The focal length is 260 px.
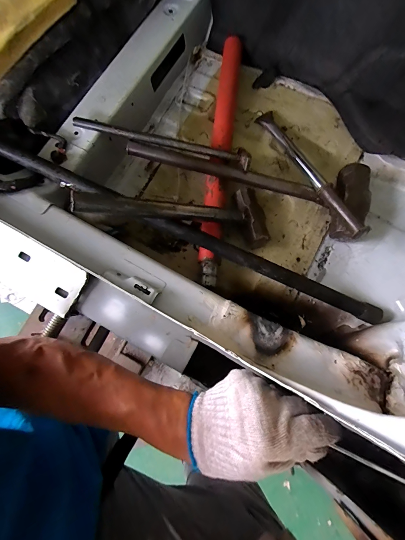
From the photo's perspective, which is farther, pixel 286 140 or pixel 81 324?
pixel 81 324

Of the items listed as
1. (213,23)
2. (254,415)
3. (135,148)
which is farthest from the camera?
(213,23)

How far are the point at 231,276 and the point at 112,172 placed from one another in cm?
32.4

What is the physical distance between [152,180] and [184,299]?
0.308m

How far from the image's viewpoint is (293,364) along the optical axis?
13.60 inches

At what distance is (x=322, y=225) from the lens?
0.488 metres

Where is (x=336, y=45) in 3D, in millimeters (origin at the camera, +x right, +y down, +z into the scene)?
(257, -430, 498)

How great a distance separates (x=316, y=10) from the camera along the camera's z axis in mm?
489

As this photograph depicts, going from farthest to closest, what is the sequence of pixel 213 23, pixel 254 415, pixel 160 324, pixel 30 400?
pixel 213 23, pixel 160 324, pixel 30 400, pixel 254 415

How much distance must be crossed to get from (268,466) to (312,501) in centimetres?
136.9

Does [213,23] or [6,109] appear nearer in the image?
[6,109]

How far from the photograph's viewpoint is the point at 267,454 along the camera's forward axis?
0.208 m

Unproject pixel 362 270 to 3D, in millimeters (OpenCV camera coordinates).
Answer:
(285, 1, 462)

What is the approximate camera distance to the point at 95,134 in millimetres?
460

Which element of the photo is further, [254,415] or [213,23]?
[213,23]

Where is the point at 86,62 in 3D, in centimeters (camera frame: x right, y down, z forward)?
(-21.0, -37.5, 47.0)

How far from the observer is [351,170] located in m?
0.459

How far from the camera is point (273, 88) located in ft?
1.872

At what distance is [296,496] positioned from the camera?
3.865 feet

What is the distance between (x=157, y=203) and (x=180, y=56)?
1.312 feet

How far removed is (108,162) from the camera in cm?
51.0

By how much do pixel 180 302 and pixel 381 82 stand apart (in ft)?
1.771

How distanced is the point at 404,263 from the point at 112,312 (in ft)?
1.594
